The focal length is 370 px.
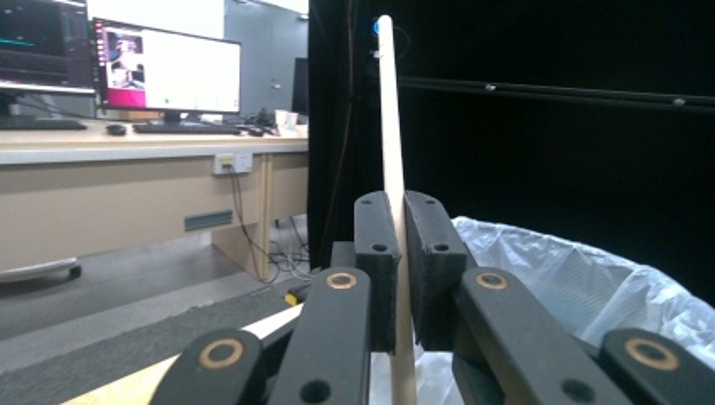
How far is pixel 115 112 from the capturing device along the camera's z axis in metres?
1.542

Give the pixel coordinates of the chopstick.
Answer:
[390, 127]

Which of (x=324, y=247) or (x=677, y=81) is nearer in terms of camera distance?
(x=677, y=81)

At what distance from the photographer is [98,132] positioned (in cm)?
133.5

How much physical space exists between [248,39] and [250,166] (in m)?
3.348

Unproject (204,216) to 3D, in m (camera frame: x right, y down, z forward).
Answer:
(-0.640, 0.065, 1.541)

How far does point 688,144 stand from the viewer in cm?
88.1

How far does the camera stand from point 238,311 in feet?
5.152

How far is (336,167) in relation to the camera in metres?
1.552

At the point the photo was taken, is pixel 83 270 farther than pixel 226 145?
Yes

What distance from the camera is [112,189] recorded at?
1272 mm

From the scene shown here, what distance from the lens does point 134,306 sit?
1.531 metres

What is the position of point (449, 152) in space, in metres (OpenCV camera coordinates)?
(0.349, -0.183, 1.369)

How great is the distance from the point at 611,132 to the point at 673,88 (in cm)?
15.7

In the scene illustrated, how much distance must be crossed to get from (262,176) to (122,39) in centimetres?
76.4

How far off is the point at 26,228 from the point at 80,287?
1.916 feet

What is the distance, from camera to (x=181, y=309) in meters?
1.539
